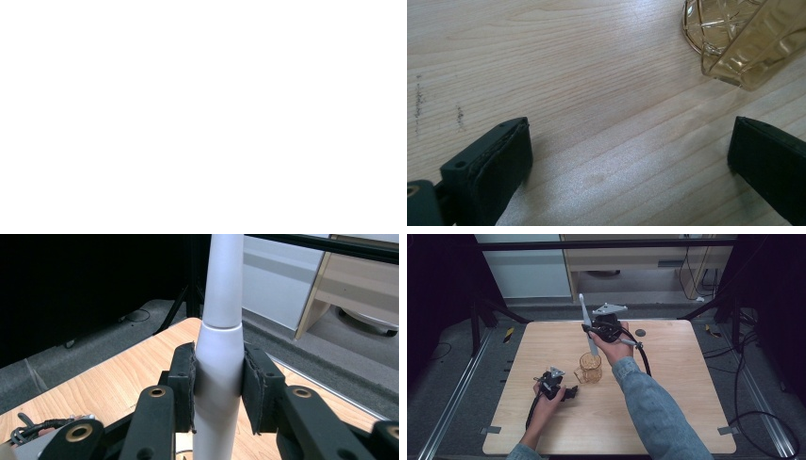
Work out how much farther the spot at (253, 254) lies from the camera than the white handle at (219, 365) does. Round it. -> Just about 126cm.
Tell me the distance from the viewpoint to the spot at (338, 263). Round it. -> Around 107cm.
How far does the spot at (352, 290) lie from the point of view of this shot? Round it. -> 108cm, roughly.
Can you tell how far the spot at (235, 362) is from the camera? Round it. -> Its depth is about 9cm.
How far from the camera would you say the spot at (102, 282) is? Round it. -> I'd say 131cm.
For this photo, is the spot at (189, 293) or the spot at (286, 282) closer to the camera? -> Pretty sure it's the spot at (286, 282).
